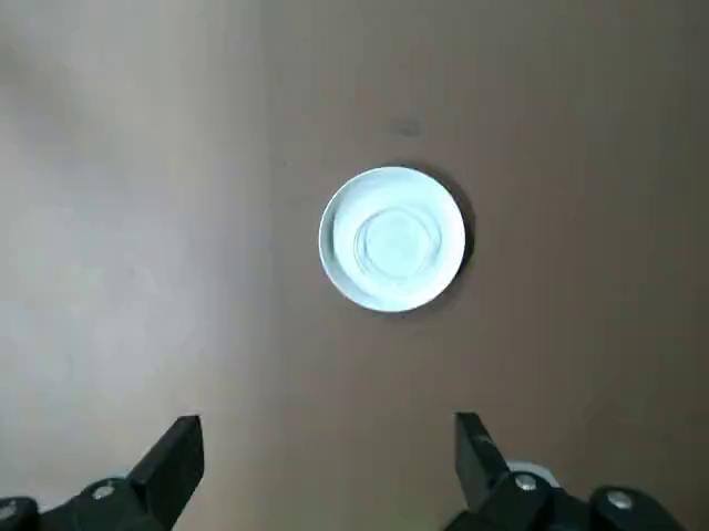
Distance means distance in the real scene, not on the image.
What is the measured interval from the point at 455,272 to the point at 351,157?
19.9cm

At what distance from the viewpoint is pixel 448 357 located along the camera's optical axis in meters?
0.583

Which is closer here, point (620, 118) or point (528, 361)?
point (620, 118)

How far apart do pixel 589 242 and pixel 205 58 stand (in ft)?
1.744

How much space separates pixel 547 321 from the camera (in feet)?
1.853

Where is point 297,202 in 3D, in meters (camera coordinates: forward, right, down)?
(0.552, -0.075, -0.083)

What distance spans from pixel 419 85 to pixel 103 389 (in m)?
0.606

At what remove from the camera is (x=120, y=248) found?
0.576 m

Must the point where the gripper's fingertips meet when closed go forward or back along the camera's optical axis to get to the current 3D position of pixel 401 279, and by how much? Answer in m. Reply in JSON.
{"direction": "forward", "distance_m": 0.406}

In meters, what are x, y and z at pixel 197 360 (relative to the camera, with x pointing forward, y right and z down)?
(0.604, -0.223, 0.131)

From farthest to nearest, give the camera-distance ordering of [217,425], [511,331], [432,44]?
[217,425] > [511,331] > [432,44]

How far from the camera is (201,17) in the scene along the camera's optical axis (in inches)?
20.18

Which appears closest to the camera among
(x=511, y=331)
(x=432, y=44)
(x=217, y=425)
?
(x=432, y=44)

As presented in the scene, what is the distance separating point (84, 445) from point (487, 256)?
651mm

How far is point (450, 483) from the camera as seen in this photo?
2.038ft

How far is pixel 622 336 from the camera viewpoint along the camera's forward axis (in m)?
0.562

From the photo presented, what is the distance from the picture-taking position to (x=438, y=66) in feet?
1.674

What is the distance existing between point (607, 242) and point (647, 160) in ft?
0.352

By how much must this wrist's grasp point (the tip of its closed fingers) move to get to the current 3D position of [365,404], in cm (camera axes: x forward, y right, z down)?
(44.9, 2.1, 13.9)

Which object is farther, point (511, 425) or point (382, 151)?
point (511, 425)

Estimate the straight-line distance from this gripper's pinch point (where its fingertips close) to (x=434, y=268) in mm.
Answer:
415

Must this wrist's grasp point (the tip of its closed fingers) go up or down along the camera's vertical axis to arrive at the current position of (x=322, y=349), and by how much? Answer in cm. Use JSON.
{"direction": "down", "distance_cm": 5.8}

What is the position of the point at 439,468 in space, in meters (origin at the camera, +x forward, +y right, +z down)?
(0.618, 0.121, 0.292)

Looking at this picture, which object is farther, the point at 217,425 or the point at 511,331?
the point at 217,425

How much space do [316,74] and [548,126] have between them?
28.9cm

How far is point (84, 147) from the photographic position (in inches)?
21.70

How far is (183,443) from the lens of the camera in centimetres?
12.4
